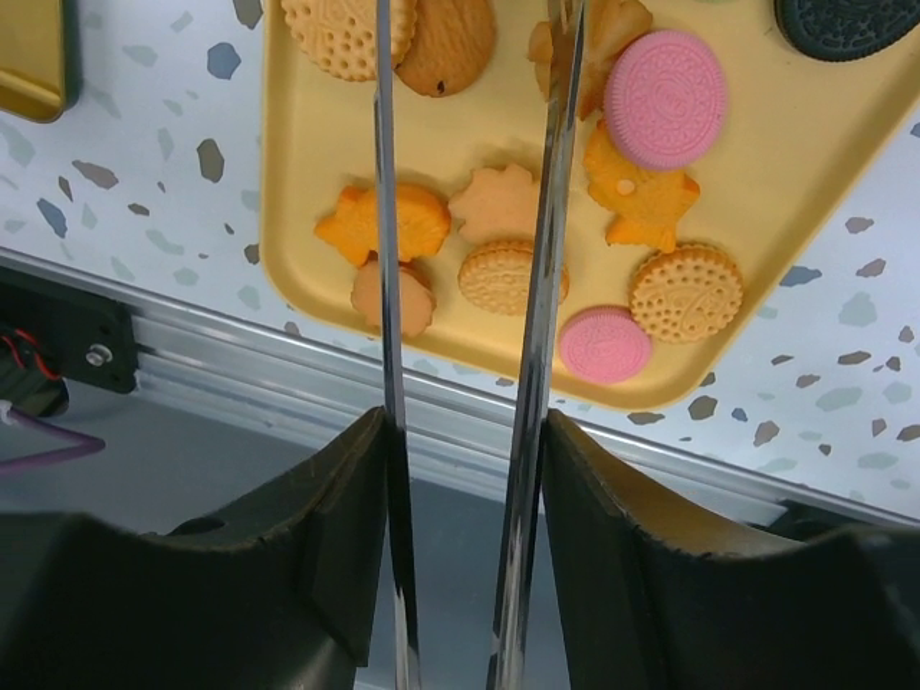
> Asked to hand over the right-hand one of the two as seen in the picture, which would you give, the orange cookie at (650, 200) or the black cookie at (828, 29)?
The black cookie
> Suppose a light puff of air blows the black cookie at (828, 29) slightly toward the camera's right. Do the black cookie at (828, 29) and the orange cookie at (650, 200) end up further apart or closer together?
Further apart
